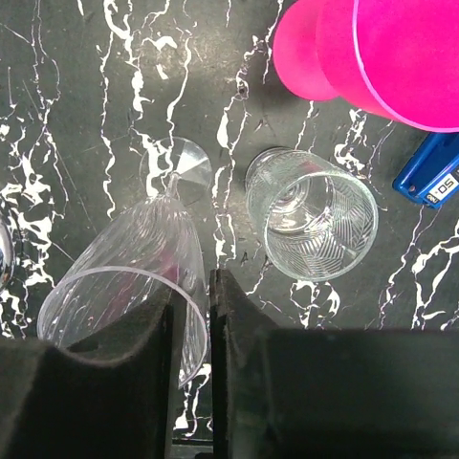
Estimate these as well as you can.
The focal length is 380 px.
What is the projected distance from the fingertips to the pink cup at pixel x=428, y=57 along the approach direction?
3.9 inches
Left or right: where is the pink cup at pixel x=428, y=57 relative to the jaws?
Right
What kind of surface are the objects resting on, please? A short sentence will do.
They are on a black, marble-patterned surface with white veins.
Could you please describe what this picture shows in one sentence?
A dark gripper reaches in from the bottom edge near a clear stemmed glass and a clear patterned tumbler, with a bright pink cup and part of a blue object at the right.
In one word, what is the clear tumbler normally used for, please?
Drinking
